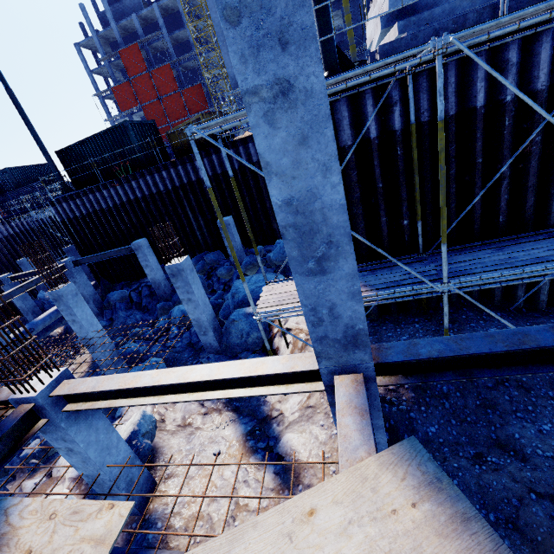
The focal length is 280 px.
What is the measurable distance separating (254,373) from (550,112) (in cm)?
740

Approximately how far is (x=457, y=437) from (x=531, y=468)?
3.57ft

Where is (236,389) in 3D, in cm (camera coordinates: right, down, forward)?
(-57, 160, 391)

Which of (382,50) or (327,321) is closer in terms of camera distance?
(327,321)

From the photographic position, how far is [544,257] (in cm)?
537

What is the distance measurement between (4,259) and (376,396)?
108 ft

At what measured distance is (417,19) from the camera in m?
7.41

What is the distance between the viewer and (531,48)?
500cm

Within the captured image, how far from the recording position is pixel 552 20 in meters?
4.75

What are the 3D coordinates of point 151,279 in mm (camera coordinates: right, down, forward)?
(-6938, 119, 15258)

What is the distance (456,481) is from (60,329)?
22232 mm

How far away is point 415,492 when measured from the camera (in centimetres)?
201

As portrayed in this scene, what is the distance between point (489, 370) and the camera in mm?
3121

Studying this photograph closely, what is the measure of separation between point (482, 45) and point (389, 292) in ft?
15.6

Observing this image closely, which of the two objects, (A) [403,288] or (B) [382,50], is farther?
(B) [382,50]

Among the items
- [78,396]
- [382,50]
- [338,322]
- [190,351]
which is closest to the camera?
[338,322]

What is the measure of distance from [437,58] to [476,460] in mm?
6714

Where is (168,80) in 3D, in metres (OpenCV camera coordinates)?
(-18.02, -32.66, 45.94)

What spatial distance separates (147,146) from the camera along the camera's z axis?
16.3 meters

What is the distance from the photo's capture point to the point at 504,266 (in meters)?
5.49

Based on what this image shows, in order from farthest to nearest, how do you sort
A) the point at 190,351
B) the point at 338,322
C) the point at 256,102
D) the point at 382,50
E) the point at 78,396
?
the point at 190,351, the point at 382,50, the point at 78,396, the point at 338,322, the point at 256,102

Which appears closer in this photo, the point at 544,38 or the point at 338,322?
the point at 338,322

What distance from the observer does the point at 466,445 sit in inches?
210
